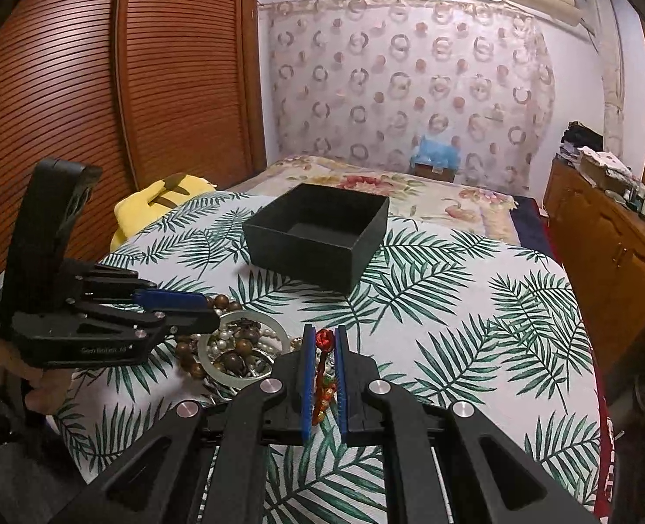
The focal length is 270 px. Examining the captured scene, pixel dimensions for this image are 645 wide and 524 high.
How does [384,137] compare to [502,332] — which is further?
[384,137]

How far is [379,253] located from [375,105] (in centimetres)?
196.4

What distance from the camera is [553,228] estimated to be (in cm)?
142.2

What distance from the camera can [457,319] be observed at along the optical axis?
0.759ft

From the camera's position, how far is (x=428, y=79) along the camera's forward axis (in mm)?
1555

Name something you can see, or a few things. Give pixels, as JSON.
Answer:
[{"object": "red cord bracelet", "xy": [325, 340]}, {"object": "black box", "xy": [322, 242]}]

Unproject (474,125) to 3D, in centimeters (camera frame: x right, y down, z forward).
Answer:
(113.7, -104.0, 160.4)

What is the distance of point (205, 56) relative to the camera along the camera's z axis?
87.1cm

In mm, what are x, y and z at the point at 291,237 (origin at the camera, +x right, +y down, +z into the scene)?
(-30, -23, 255)

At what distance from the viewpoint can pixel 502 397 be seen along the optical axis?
0.526ft

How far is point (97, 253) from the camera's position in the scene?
71.7 centimetres

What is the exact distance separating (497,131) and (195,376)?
7.299 ft

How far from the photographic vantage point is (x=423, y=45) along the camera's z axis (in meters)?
1.399

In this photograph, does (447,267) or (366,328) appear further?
(447,267)

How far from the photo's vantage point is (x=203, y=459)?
53 millimetres

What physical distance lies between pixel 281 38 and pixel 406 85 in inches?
45.17

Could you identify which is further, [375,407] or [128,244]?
[128,244]

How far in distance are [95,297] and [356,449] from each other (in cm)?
21.5
